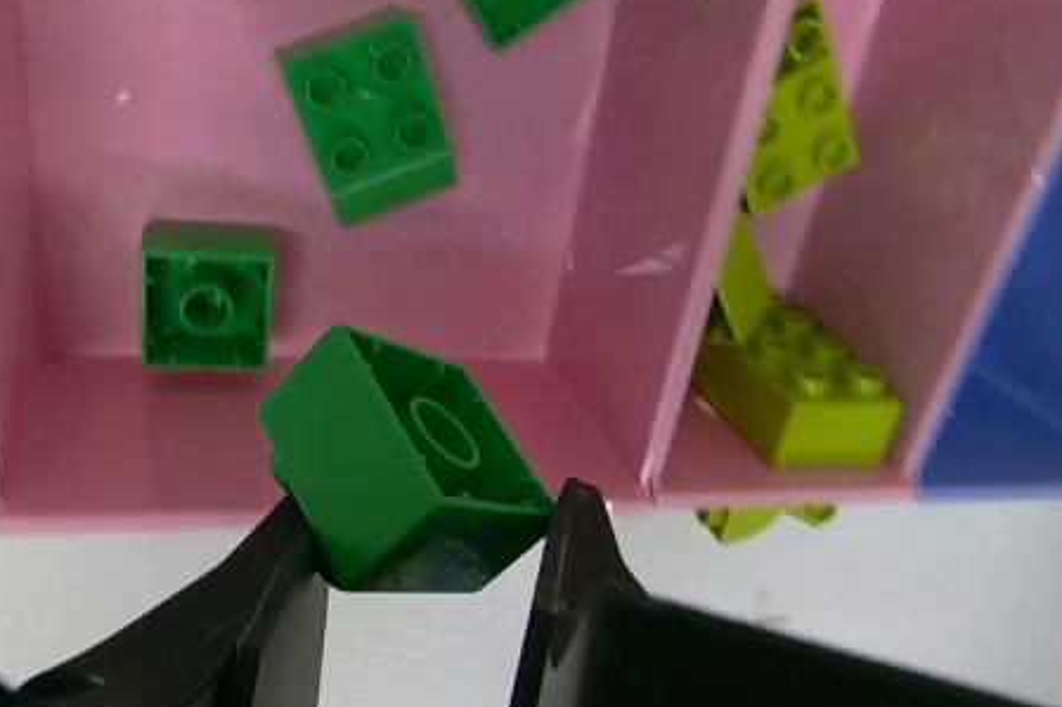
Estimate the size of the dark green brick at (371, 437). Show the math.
Physical size ≈ 4.4 cm
Endpoints: (312, 347), (473, 592)
Size in the image = sqrt((473 - 312)^2 + (592 - 347)^2) = 293 px
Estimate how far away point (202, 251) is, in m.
0.222
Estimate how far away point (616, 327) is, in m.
0.234
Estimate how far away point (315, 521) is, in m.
0.128
